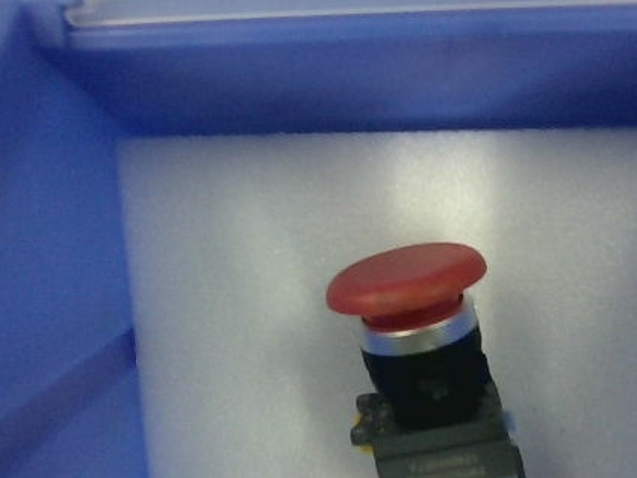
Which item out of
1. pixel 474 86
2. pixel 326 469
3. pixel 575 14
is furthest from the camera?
pixel 326 469

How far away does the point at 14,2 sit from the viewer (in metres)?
0.156

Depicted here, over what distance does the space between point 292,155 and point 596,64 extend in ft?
0.278

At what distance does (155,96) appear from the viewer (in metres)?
0.182

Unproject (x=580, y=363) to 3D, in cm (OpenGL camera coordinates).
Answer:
(7.6, -3.6, -20.0)

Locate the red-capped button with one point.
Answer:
[427,374]

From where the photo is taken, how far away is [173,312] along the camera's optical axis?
0.700 ft

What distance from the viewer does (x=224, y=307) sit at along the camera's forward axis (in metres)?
0.212

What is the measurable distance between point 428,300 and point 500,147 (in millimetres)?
52

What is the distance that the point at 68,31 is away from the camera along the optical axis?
0.519ft

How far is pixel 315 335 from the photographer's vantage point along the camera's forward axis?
0.210 meters

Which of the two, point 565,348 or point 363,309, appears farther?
point 565,348

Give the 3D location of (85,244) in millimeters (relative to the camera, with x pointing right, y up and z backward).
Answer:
(-60, -1, -185)

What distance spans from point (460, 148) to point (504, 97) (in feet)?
0.072

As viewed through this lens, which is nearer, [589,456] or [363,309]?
[363,309]

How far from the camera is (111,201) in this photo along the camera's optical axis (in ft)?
0.652

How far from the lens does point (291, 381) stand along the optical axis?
21.3 cm

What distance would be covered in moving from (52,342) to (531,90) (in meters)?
0.131
